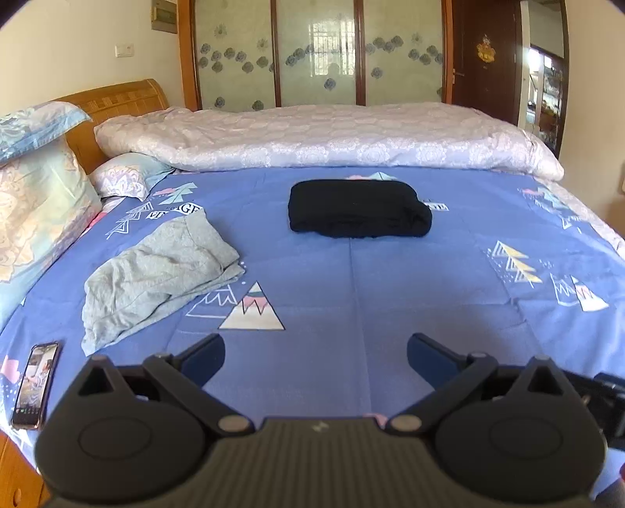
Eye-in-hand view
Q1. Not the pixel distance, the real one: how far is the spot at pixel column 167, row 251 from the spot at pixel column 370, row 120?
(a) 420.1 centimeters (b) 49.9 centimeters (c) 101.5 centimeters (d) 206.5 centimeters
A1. c

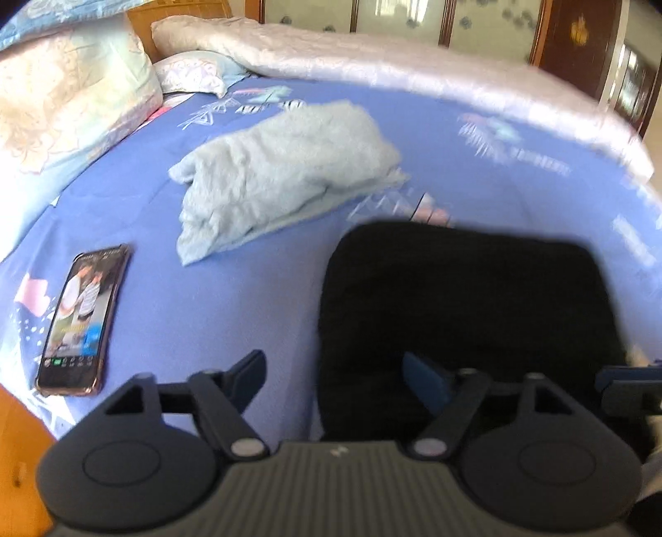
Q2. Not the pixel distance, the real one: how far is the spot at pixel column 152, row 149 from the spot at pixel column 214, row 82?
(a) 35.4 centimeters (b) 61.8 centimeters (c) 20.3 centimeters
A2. a

